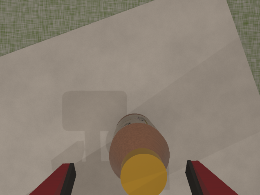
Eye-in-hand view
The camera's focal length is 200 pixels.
The distance from the camera to the bottle near <140, 159> is 12.7 cm.
The range from the camera to the surface at <121, 33> is 26.6 cm.
A string stretched from the bottle near <140, 159> to the surface at <83, 86> would measure 16.5 cm.
The distance between the camera and the surface at <143, 102> comes out to 26.9 cm.
